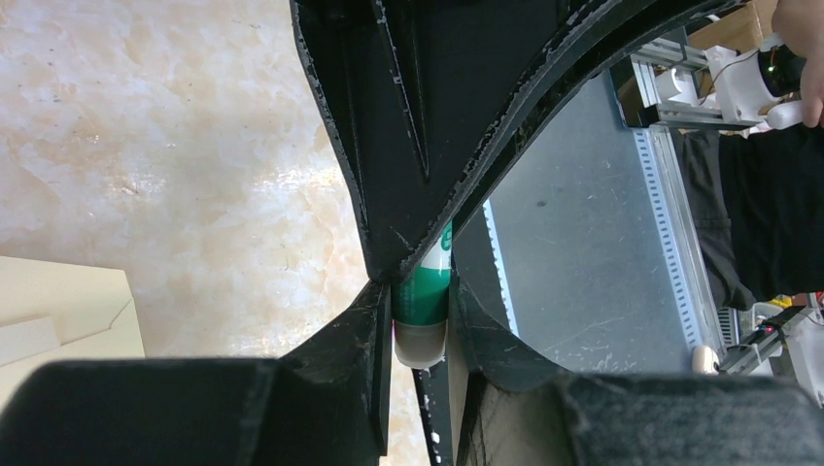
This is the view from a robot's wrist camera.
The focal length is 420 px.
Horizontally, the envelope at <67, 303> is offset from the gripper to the left.
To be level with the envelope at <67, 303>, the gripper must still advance 0.048 m.
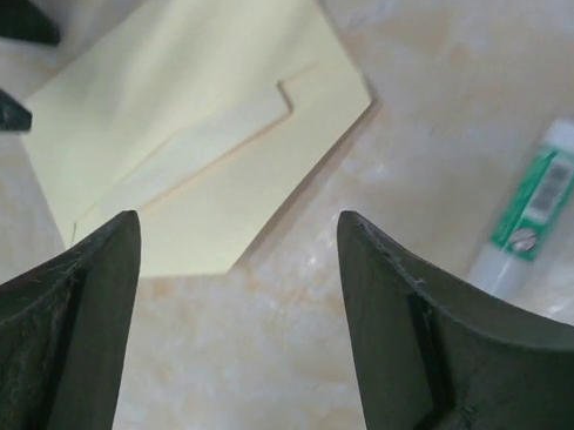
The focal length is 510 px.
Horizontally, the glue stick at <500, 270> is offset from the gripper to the right.
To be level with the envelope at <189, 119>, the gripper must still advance 0.127 m.
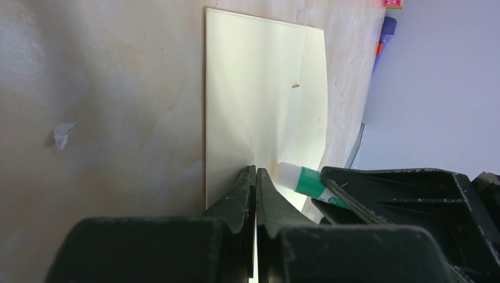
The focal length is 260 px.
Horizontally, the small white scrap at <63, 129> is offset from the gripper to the left.
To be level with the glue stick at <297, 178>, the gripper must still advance 0.013 m.
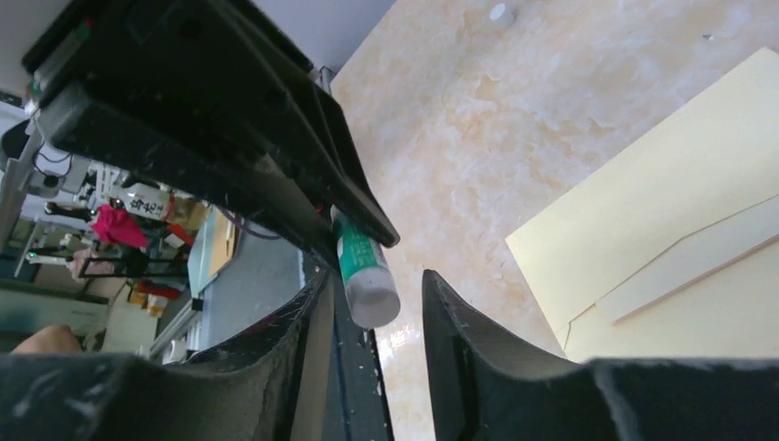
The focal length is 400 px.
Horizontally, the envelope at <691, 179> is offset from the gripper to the right.
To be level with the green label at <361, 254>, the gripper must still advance 0.012 m.
